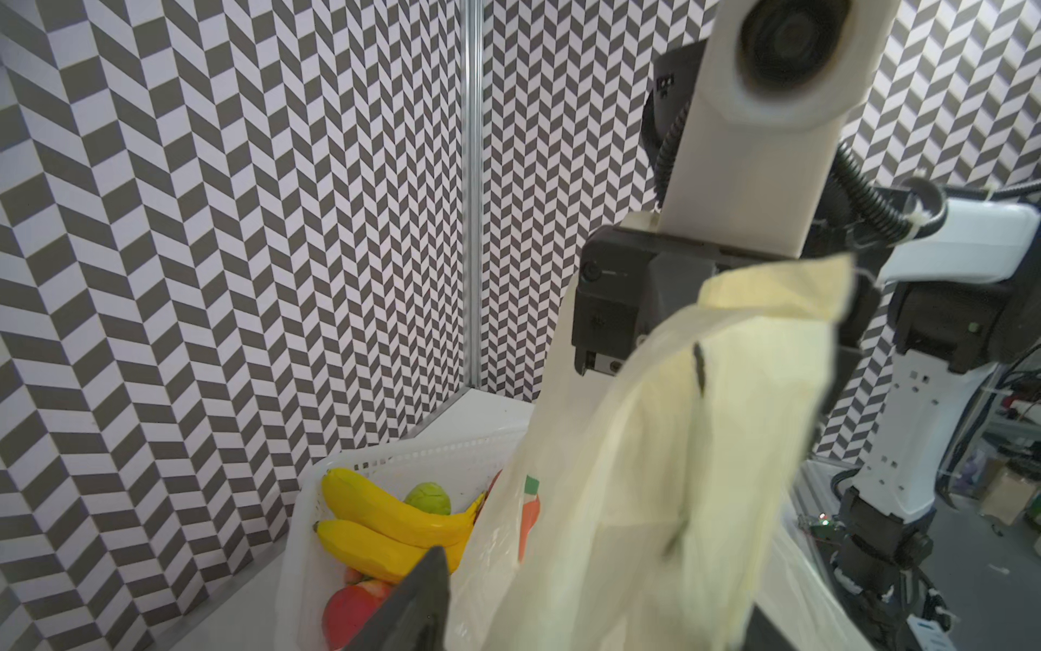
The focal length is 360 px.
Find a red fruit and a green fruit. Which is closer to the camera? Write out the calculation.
Red fruit: at (348, 612), depth ≈ 34.0 cm
Green fruit: at (429, 497), depth ≈ 47.9 cm
Comparison: 34.0 < 47.9
Answer: red fruit
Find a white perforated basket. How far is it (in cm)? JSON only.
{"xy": [394, 456], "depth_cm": 50.4}
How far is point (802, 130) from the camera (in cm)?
9.1
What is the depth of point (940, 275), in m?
0.285
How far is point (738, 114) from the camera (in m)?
0.091
